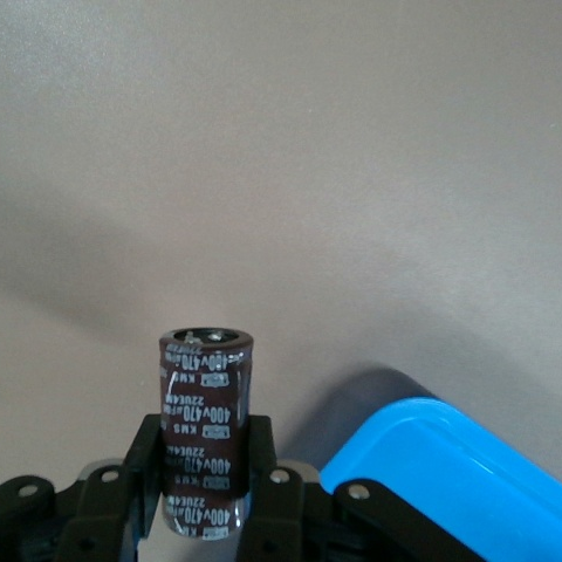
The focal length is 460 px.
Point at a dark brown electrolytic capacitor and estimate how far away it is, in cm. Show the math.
Position in the image: (205, 362)
Opposite edges: (206, 328), (206, 539)
Span in the image = 539 − 328 = 211 px
Real span ≈ 6.3 cm
Distance from the camera = focal length × real span ÷ span in the image = 460 × 6.3 ÷ 211 = 13.7 cm
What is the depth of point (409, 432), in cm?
28.9
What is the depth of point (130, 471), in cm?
12.2
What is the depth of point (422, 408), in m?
0.255
